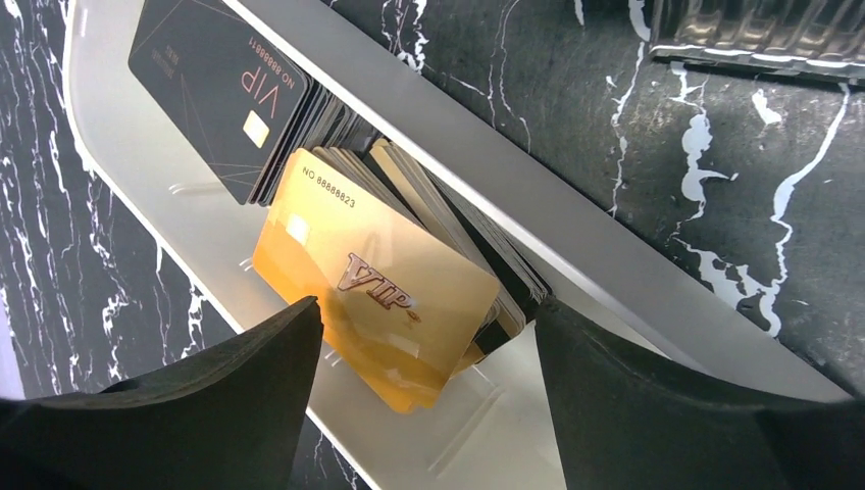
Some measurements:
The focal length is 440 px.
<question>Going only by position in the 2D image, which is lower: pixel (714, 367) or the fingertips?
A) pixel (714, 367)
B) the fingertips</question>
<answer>A)</answer>
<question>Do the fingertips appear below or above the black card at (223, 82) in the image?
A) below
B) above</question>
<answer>A)</answer>
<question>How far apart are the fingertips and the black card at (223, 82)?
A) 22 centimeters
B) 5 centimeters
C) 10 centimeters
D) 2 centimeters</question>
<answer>C)</answer>
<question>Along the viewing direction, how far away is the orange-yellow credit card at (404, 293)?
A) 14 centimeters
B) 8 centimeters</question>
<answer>A)</answer>
